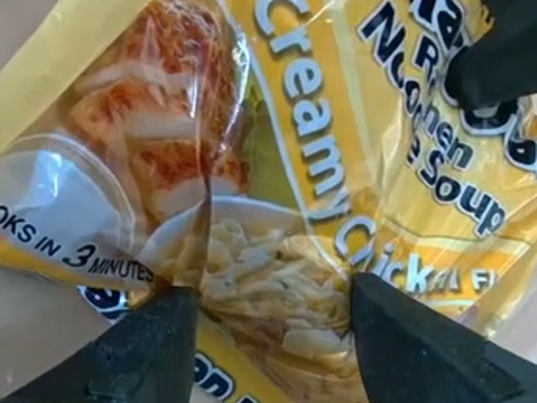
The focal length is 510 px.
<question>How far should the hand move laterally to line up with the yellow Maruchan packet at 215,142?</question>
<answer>Roughly 12 mm left.</answer>
